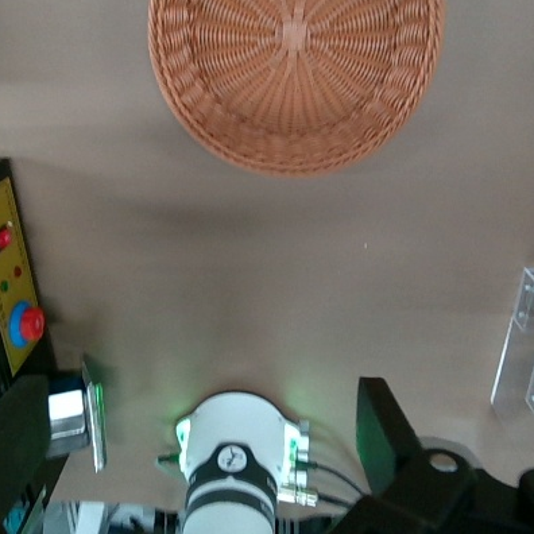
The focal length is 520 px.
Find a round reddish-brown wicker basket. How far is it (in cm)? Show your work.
Pixel: (298, 0)
Edges: (150, 31), (441, 31)
Span in pixels = 441 - 150 = 291 px
Real span ≈ 28.8 cm
Depth = focal length × real span / span in pixels = 520 × 28.8 / 291 = 51.5 cm
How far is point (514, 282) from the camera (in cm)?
67.2
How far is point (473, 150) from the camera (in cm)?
60.7
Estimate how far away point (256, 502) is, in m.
0.620
